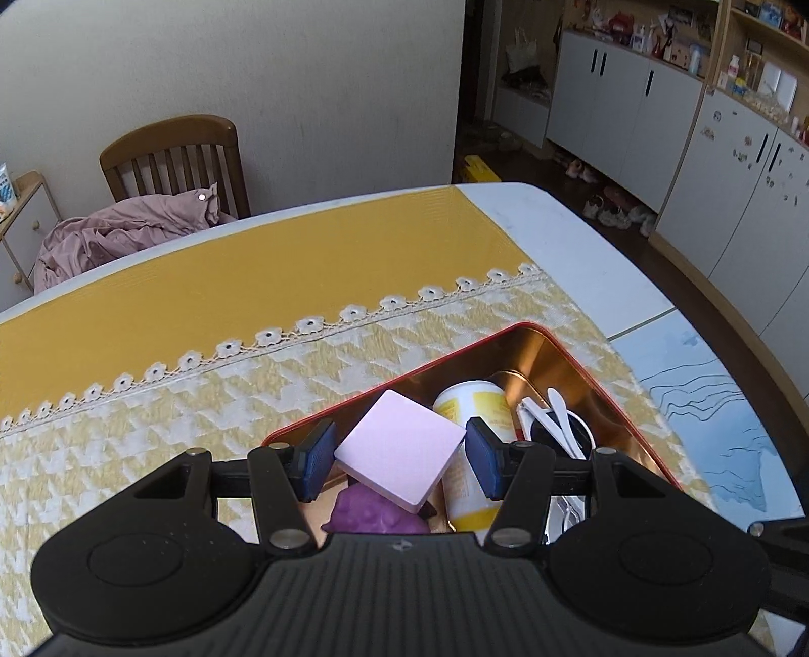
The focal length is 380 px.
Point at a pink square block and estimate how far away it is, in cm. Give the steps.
Position in the image: (400, 448)
Edges: (359, 421), (442, 474)
Apparent size = √((442 − 359)² + (474 − 421)²) = 98 px
Physical size ≈ 4.0 cm
Depth = focal length × physical size / apparent size = 380 × 4.0 / 98 = 15.5 cm
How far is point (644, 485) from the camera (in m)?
0.072
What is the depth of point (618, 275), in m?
0.361
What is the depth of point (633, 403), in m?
0.257
